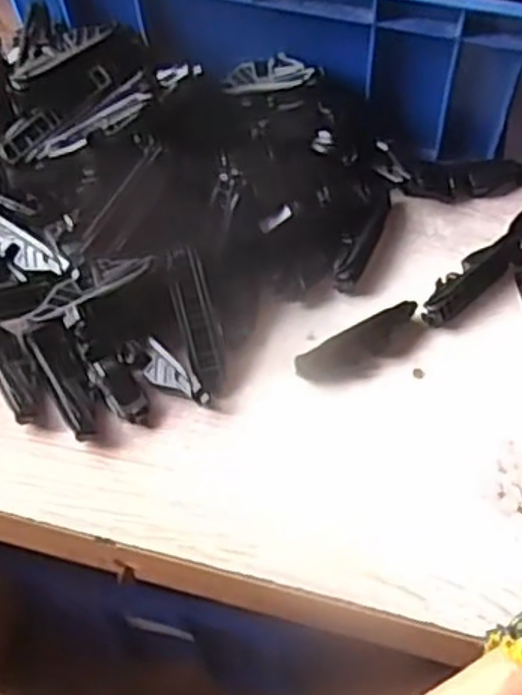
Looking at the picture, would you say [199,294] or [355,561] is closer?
[355,561]

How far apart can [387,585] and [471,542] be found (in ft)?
0.165

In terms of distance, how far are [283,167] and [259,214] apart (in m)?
0.033

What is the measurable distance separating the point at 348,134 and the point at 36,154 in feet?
0.634

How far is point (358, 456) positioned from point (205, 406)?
87mm

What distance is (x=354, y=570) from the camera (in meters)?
0.411

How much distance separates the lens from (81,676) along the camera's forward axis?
1139 millimetres

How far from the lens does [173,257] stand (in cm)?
47.4

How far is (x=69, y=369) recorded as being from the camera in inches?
18.45

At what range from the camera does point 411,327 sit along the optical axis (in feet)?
1.591

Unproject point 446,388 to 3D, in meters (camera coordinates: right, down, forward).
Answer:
(0.105, 0.023, 0.466)

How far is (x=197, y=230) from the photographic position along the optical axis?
1.571 ft

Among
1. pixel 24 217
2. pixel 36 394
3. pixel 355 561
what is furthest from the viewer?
pixel 24 217

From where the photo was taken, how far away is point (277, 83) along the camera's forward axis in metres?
0.531

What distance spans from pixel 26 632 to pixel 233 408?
0.777 m

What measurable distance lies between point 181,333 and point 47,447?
0.092 m

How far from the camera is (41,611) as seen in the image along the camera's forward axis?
3.553 feet

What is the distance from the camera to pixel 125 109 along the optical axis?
484mm

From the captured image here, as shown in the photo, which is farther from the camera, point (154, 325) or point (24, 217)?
point (24, 217)

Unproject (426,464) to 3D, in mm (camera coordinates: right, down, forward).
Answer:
(90, 63, 447)

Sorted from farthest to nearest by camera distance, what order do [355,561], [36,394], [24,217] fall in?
1. [24,217]
2. [36,394]
3. [355,561]

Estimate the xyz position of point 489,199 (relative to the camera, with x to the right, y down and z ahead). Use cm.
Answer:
(15.1, -9.7, 54.5)

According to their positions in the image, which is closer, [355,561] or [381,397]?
[355,561]
